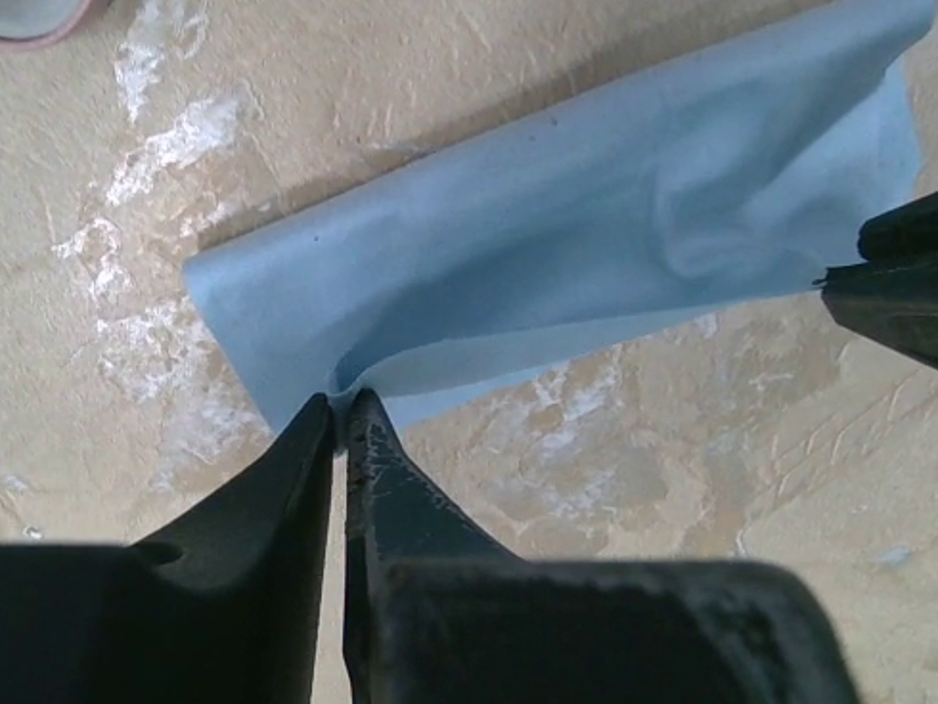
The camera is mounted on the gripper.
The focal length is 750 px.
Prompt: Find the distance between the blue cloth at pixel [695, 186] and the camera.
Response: 14.2 centimeters.

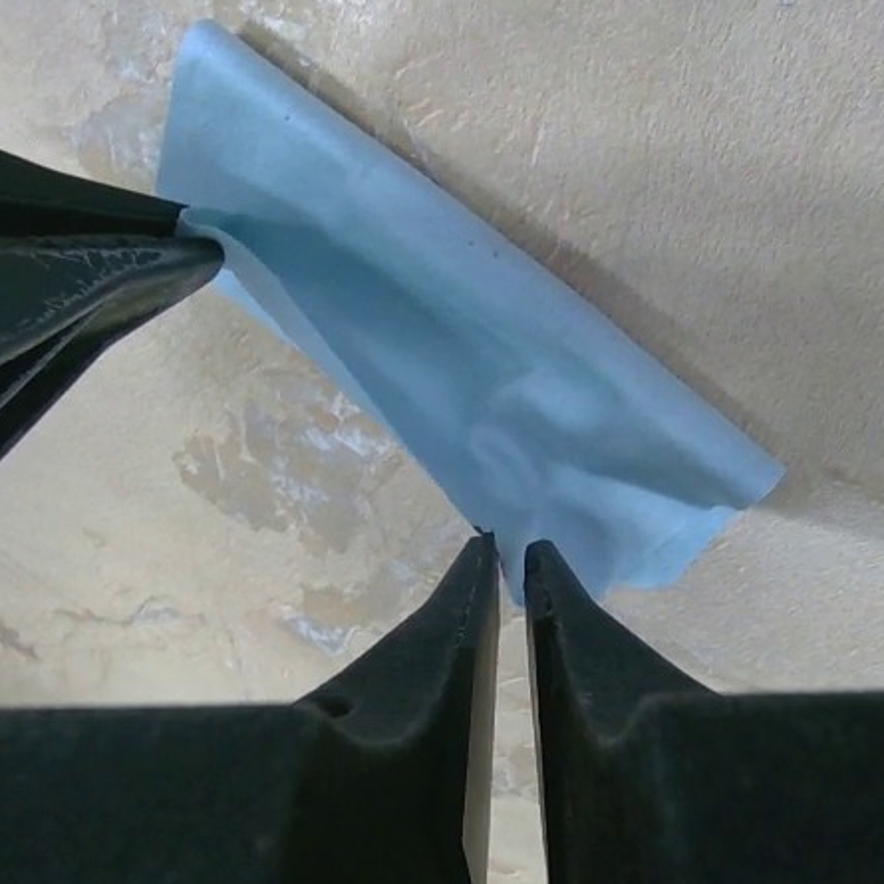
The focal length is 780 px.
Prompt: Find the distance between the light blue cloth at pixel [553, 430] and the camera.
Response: 16.3 centimeters.

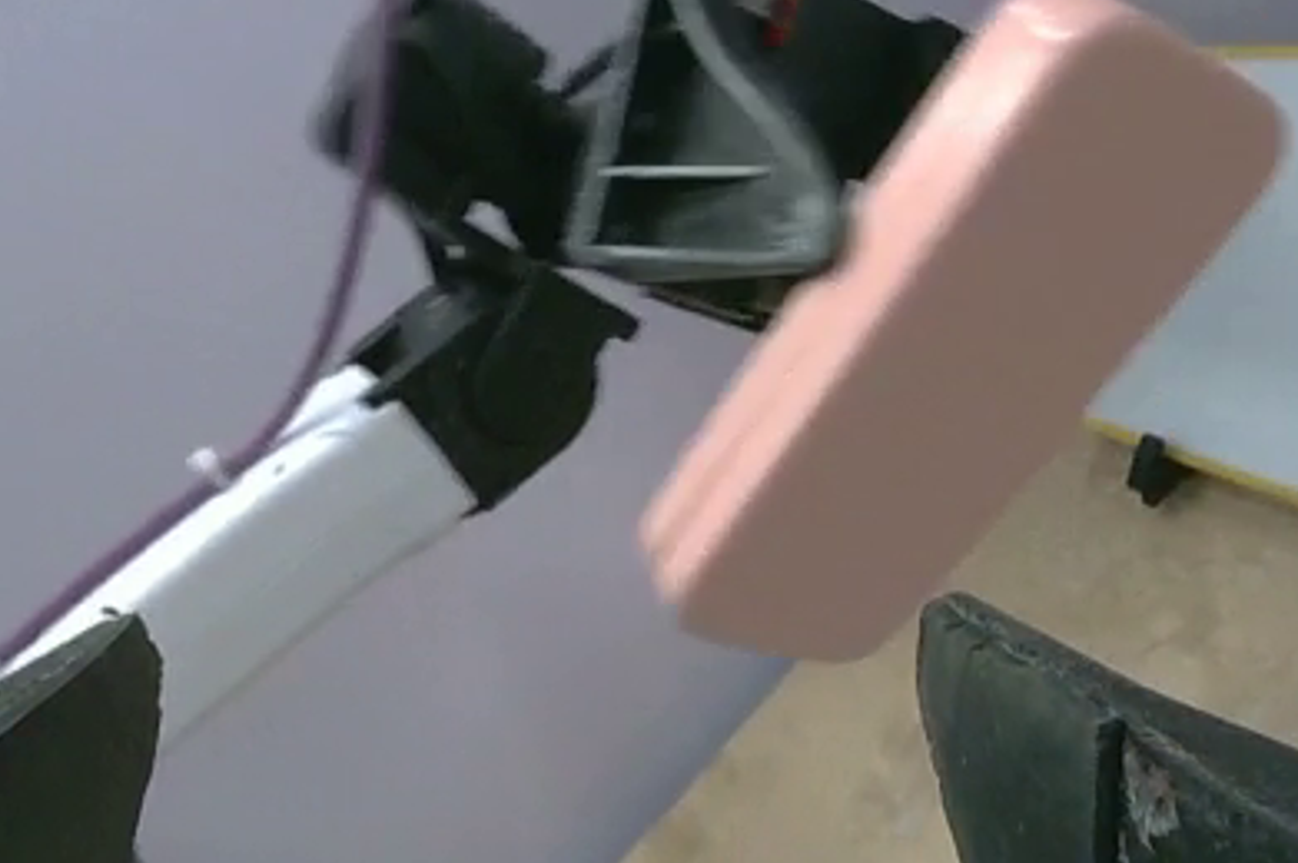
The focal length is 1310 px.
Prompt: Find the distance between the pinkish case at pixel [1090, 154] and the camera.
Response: 25.7 centimeters.

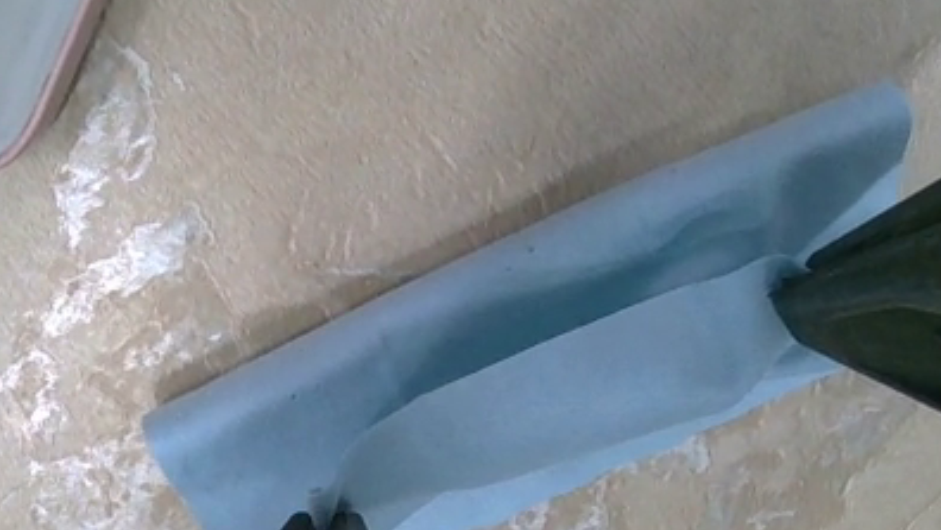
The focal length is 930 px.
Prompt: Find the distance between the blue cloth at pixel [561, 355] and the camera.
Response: 15.6 centimeters.

